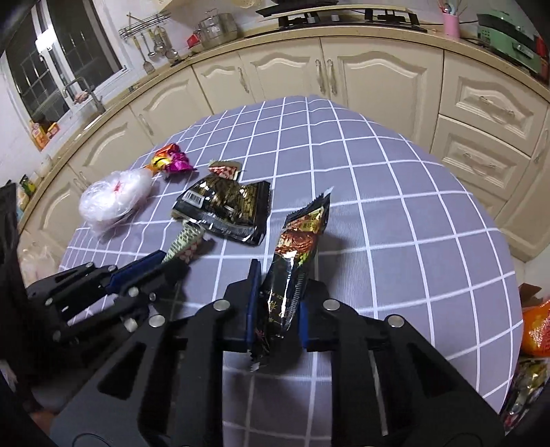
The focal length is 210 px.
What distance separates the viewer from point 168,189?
221 mm

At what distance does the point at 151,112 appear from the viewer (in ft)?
2.922

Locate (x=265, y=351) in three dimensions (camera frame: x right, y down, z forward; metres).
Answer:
(-0.005, 0.064, 0.082)

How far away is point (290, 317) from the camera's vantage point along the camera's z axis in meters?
0.087

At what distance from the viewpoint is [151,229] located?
0.612 feet

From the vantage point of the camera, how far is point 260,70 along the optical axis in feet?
2.504

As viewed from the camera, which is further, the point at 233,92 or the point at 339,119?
the point at 233,92

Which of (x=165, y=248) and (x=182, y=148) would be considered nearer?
(x=165, y=248)

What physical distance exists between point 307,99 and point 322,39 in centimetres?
49.1

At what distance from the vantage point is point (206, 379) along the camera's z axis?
42 mm

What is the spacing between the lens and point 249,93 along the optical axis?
35.87 inches

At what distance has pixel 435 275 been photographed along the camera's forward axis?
0.097 m

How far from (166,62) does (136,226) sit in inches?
68.37

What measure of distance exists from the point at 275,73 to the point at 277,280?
0.880m

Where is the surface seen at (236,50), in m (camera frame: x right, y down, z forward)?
(-0.178, -0.719, 0.726)

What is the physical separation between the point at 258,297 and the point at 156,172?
0.244 meters

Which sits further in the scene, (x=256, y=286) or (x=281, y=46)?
(x=281, y=46)

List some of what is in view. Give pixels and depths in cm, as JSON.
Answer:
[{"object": "small red-and-white scrap", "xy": [223, 170], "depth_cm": 19.0}, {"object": "dark snack wrapper", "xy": [299, 241], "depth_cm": 10.1}]
